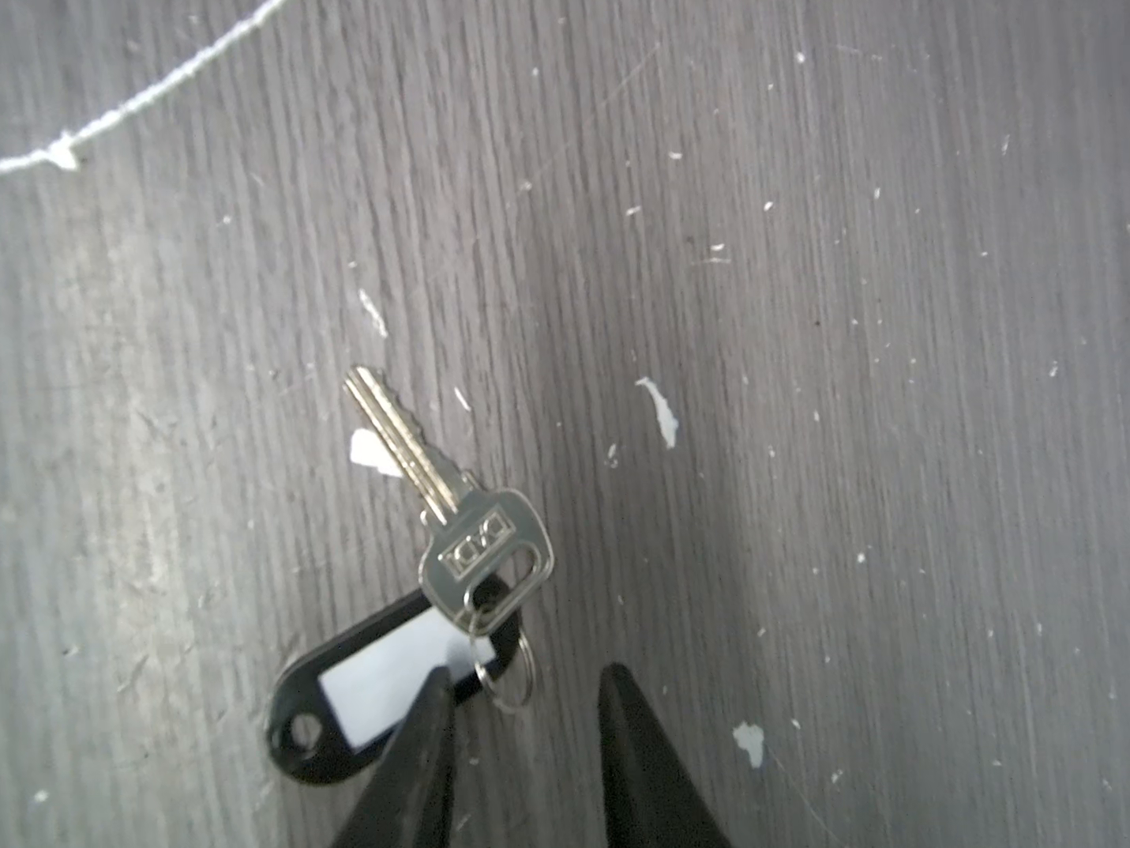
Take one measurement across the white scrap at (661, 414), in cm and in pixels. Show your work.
Real size ~ 1.5 cm
Edge pixels: (644, 377), (675, 441)
Size in the image = sqrt((675 - 644)**2 + (441 - 377)**2) = 71 px
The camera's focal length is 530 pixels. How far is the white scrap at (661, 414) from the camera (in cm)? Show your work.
Distance = focal length * real size / size in the image = 530 * 1.5 / 71 = 11.2 cm
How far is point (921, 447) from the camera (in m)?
0.137
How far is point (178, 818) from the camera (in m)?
0.089
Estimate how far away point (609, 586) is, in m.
0.111
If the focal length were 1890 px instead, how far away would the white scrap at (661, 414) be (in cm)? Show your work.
Distance = focal length * real size / size in the image = 1890 * 1.5 / 71 = 39.9 cm
